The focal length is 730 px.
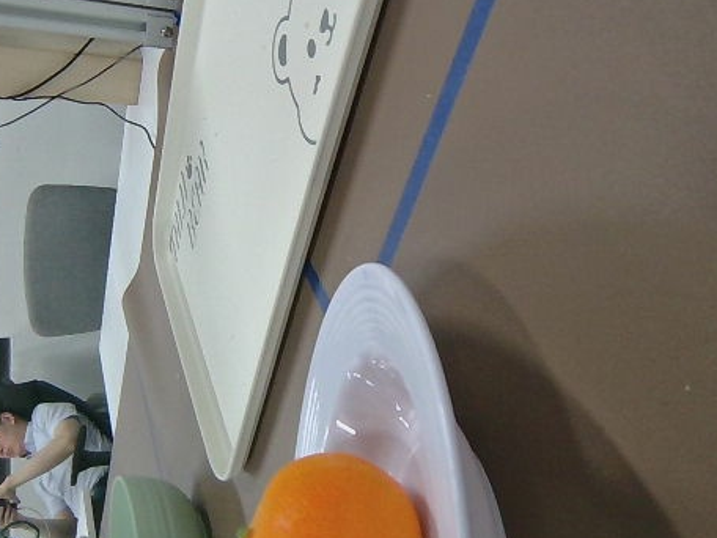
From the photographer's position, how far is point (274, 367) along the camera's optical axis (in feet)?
1.392

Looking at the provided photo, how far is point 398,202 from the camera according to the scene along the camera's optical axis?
11.56 inches

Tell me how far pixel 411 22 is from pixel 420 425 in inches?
6.12

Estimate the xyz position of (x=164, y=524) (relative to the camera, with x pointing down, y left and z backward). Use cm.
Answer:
(18.0, 13.6, -53.2)

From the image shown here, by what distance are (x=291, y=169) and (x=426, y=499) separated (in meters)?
0.220

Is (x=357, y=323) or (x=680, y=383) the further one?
(x=357, y=323)

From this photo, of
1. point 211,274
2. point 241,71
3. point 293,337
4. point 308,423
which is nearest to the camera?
point 308,423

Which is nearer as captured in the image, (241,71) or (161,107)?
(241,71)

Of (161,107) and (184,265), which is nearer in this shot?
(184,265)

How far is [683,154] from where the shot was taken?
17.1 cm

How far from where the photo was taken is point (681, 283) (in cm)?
17.4

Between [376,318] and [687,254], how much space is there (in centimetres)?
10.8

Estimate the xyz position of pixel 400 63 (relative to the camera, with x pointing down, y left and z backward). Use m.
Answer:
(-0.083, -0.017, -0.288)

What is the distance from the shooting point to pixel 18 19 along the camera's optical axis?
21.37 inches

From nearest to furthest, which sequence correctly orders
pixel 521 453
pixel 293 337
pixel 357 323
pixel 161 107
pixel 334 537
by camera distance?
1. pixel 334 537
2. pixel 521 453
3. pixel 357 323
4. pixel 293 337
5. pixel 161 107

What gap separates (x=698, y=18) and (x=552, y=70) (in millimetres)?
51

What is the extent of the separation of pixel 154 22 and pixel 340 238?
33.7 centimetres

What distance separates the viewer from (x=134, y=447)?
0.819 m

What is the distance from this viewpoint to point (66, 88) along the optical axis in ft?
4.080

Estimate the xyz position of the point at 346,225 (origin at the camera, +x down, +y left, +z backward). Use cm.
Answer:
(-2.0, 0.5, -33.7)

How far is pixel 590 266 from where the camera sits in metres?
0.200

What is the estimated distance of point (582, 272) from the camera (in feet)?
0.667

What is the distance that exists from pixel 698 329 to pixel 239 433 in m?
0.323
